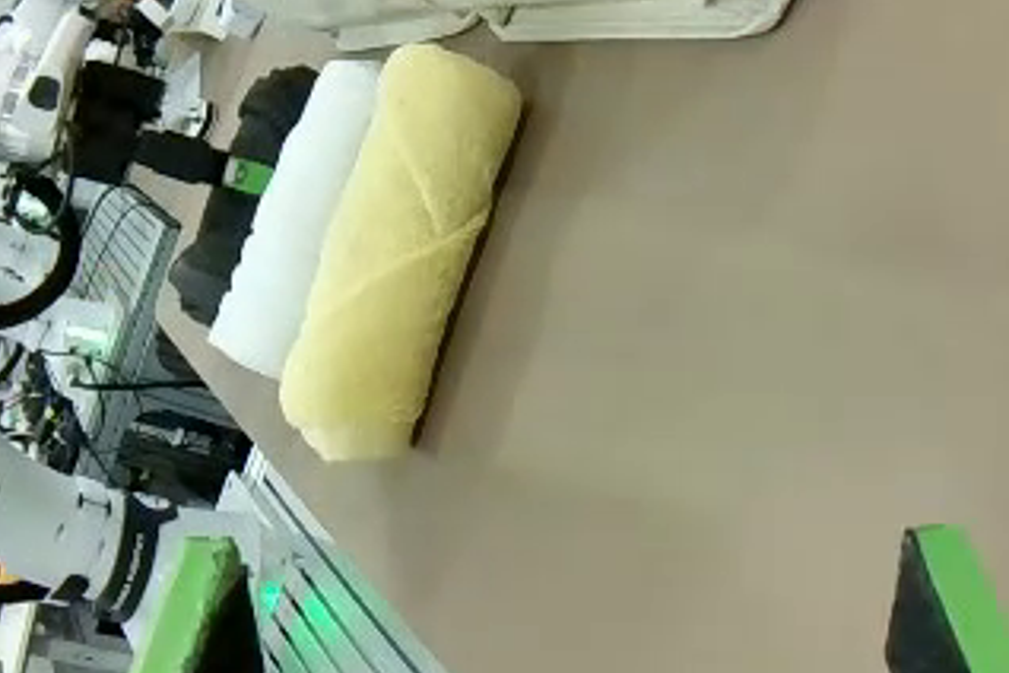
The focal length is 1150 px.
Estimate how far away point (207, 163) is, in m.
0.84
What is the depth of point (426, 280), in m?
0.59
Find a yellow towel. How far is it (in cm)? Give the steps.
Position in the image: (417, 198)
Edge pixels: (329, 459), (462, 59)
Apparent size = √((462 − 329)² + (459 − 59)²) = 422 px
Physical size ≈ 22.1 cm
Distance from the camera = focal length × physical size ÷ apparent size = 1150 × 22.1 ÷ 422 = 60.2 cm
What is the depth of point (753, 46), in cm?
48.7
